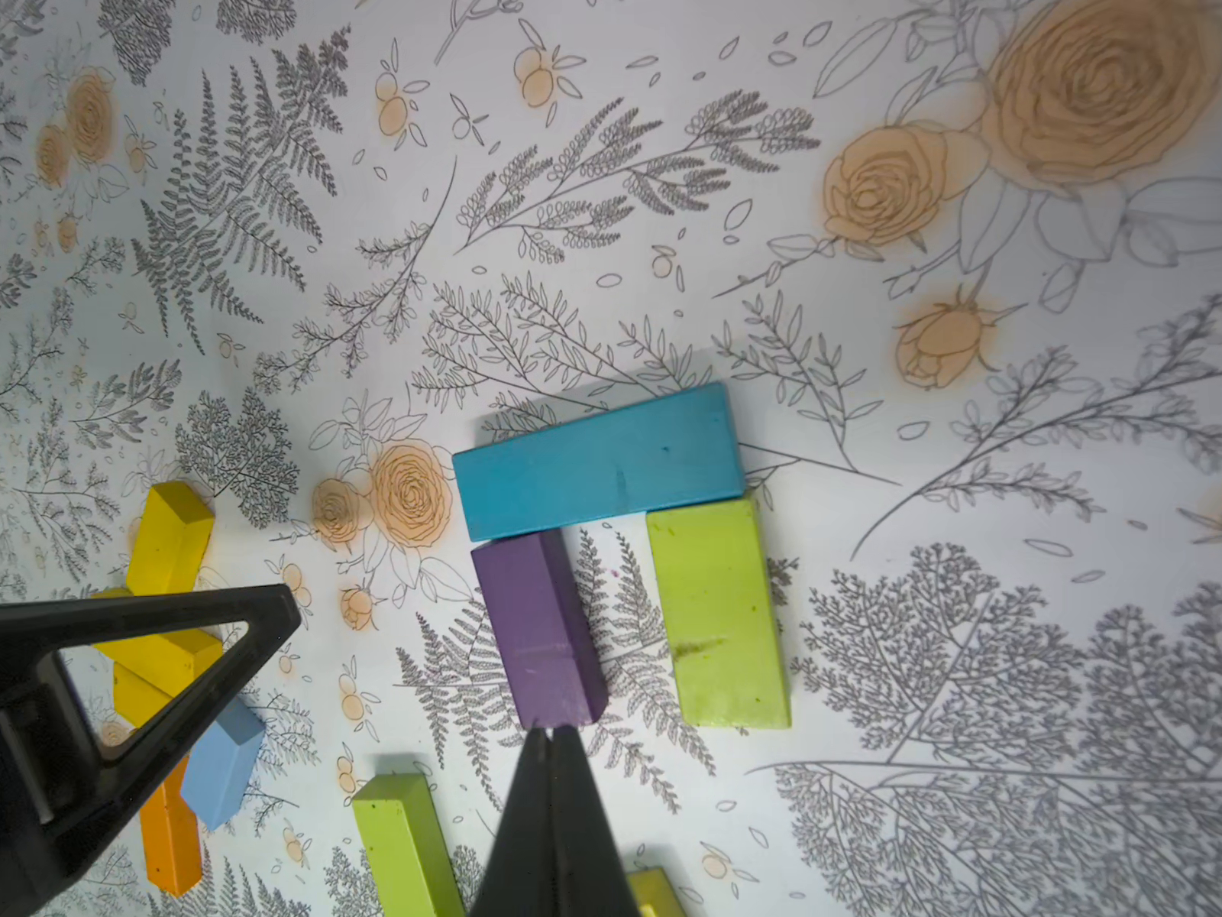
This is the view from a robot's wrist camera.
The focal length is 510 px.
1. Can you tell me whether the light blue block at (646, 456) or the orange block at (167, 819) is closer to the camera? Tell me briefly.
It looks like the light blue block is nearer.
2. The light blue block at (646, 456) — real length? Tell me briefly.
Probably 8.9 centimeters.
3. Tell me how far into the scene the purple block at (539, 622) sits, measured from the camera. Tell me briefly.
It's 16.8 centimeters away.
